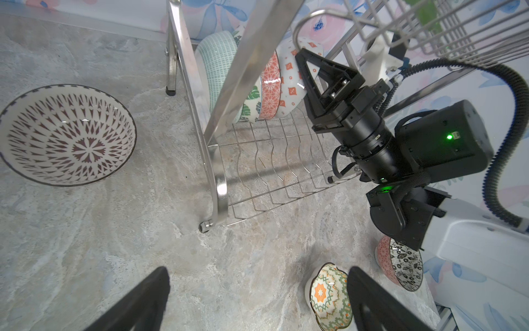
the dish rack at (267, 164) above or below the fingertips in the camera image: above
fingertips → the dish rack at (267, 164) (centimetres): 29.1
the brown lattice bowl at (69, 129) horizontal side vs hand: left
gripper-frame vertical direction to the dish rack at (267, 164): down
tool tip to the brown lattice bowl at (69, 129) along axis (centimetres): 17.3
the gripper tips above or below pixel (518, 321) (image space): above
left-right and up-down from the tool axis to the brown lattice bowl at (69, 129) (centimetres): left 23.9, up 2.6
